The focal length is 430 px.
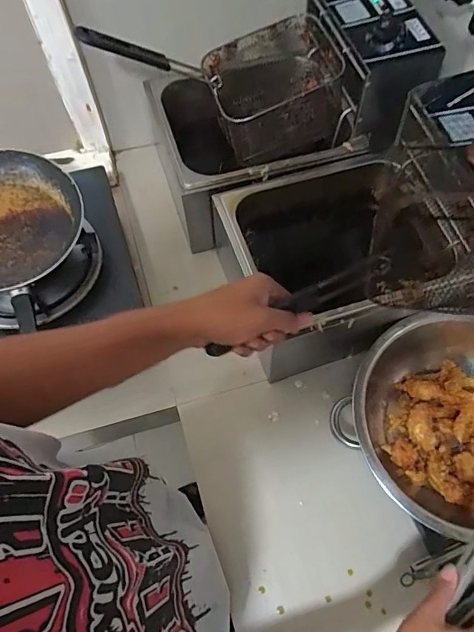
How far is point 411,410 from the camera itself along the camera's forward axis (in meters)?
0.657

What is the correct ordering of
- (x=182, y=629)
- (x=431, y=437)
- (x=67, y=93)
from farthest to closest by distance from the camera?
(x=67, y=93), (x=431, y=437), (x=182, y=629)

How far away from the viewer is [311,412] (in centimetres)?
69.1

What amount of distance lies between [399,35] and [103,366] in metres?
0.676

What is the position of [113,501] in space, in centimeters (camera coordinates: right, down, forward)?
(-10.3, 15.6, 34.6)

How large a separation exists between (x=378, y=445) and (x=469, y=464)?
0.426 ft

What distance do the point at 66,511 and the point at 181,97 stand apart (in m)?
0.807

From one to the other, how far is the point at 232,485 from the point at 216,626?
256 mm

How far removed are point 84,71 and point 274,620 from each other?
36.76 inches

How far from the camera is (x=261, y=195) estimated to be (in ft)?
2.405

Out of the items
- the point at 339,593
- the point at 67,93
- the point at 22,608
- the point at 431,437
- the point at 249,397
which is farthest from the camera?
the point at 67,93

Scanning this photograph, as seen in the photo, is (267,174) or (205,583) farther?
(267,174)

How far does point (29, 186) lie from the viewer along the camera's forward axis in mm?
718

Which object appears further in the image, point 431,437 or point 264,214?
point 264,214

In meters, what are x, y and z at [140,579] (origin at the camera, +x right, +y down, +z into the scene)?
(-0.069, 0.190, 0.289)

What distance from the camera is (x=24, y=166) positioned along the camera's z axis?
71.2cm

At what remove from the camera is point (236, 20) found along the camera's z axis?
1062 millimetres

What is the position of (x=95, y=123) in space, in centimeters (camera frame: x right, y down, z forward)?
(-26.3, -35.1, 88.9)

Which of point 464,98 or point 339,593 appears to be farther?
point 464,98

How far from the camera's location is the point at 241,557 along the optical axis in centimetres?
59.4

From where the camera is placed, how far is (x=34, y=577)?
0.201 m

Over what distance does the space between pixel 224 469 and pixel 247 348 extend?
31.6 centimetres

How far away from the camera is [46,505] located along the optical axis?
0.794 feet
